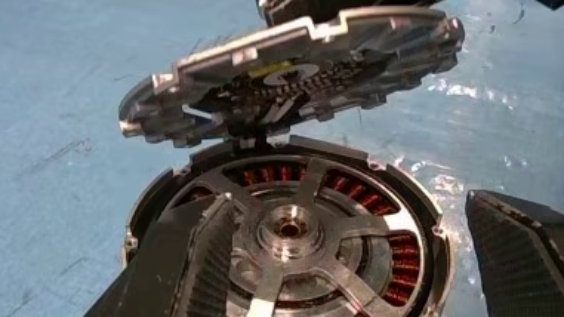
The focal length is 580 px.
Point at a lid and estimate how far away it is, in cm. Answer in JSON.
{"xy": [282, 76], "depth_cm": 11.7}
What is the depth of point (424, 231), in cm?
16.4
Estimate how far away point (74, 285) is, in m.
0.189
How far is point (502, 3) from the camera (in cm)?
39.5
